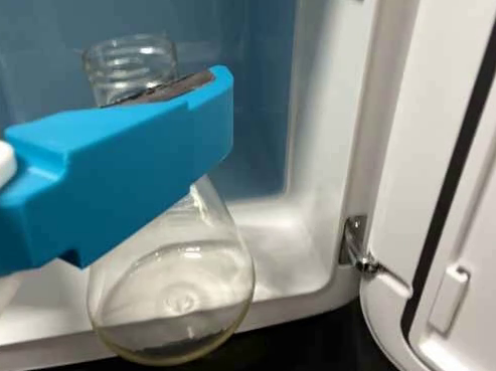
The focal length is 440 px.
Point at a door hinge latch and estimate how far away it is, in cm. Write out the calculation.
Location: (358, 256)
Opposite edges: (349, 217), (367, 275)
Size in pixels = sqrt((367 - 349)**2 + (275 - 217)**2) = 61 px
True size ~ 3.0 cm
Distance from the camera = focal length * true size / size in pixels = 440 * 3.0 / 61 = 21.6 cm
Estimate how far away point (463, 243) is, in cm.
17.9
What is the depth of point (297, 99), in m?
0.26
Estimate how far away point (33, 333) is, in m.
0.22
